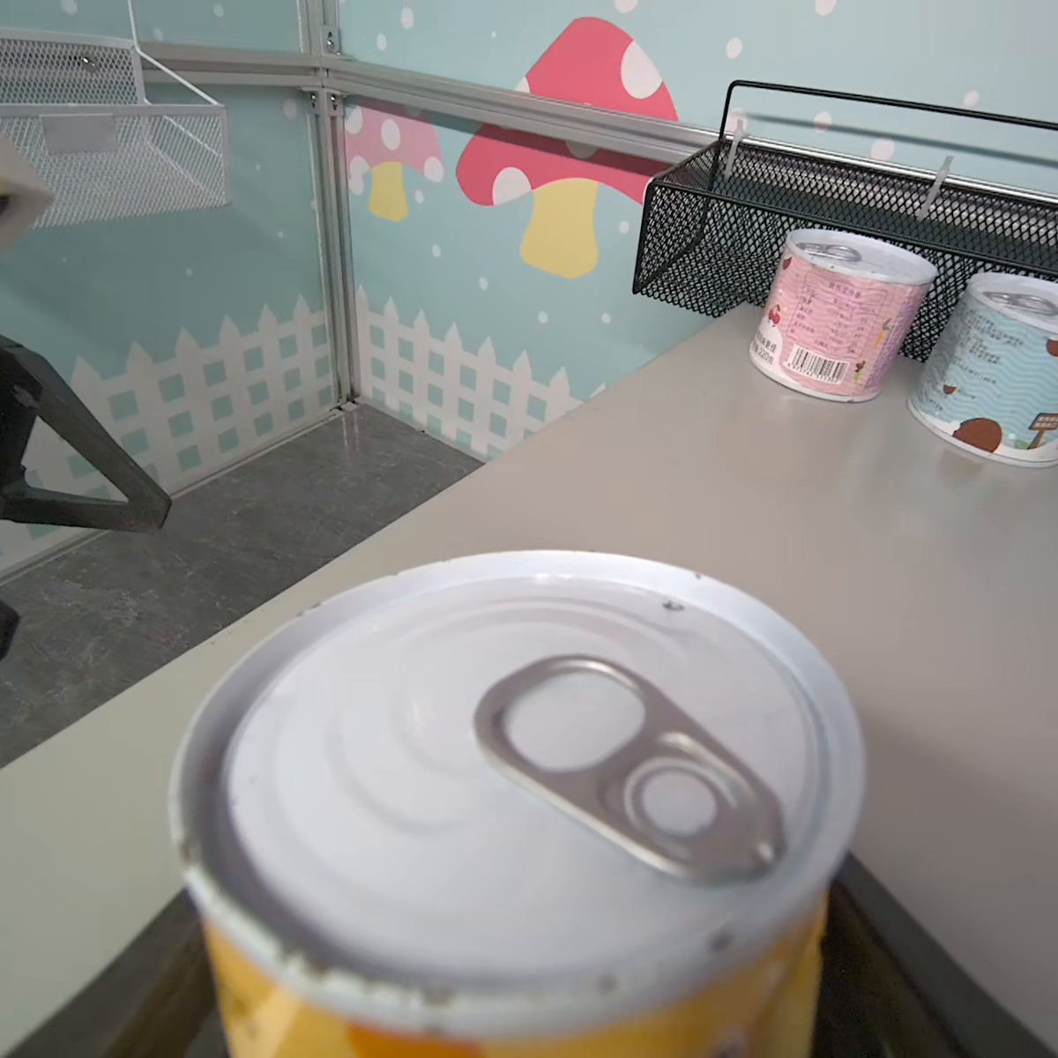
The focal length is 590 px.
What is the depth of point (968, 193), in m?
0.457
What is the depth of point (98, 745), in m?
0.133
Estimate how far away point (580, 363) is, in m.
0.757
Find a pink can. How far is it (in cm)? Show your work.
Location: (853, 284)
Edges: (815, 396), (867, 237)
Size in pixels = √((867 - 815)² + (396 - 237)²) = 167 px
Physical size ≈ 8.6 cm
Depth = focal length × physical size / size in pixels = 590 × 8.6 / 167 = 30.4 cm
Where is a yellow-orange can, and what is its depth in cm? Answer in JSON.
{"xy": [524, 681], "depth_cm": 7.8}
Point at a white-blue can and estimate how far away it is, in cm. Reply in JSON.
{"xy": [1035, 346], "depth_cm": 26.1}
